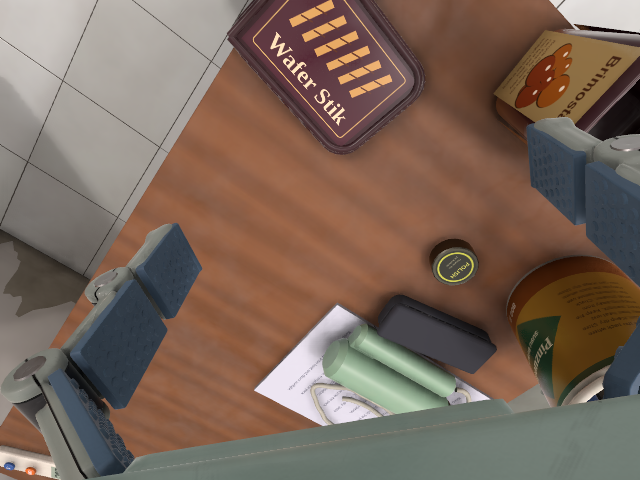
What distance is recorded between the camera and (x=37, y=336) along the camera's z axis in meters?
1.273

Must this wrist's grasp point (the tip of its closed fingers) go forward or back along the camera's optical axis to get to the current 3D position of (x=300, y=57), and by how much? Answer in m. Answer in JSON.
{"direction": "forward", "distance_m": 0.226}

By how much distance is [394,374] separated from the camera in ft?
1.857

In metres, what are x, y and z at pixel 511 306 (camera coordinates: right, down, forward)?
(0.239, 0.083, 0.530)

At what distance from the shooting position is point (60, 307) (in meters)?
1.384

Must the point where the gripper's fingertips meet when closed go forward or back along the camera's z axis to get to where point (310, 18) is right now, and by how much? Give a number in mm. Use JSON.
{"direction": "forward", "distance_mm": 209}

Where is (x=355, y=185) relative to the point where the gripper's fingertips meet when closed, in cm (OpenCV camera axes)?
(2.9, -4.7, 30.6)

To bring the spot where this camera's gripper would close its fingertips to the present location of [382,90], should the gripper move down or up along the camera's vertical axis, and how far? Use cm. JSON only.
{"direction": "up", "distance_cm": 12.9}

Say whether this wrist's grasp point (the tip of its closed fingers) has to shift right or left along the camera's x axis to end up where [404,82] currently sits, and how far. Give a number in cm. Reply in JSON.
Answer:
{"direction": "right", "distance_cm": 6.9}

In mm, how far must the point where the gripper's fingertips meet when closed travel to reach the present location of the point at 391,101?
276

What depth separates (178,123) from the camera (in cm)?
122.3

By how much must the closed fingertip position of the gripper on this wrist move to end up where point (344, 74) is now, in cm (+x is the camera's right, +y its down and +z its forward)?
(1.3, -14.2, 23.2)

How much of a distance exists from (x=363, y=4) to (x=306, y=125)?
0.386ft

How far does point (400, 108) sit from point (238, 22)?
0.168 m

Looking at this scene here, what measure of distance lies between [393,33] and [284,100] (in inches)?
4.58

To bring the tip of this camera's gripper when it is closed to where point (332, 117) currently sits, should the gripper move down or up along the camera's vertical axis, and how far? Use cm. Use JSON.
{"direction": "up", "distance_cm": 10.7}

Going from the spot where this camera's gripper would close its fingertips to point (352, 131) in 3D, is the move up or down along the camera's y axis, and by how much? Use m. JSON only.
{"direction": "up", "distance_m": 0.095}

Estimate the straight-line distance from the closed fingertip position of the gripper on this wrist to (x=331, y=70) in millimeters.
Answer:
272

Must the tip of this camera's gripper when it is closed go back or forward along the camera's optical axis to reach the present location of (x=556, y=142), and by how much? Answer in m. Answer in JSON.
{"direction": "back", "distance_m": 0.038}

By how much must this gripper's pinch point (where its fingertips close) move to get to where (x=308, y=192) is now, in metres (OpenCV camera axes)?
(-0.024, -0.040, 0.313)
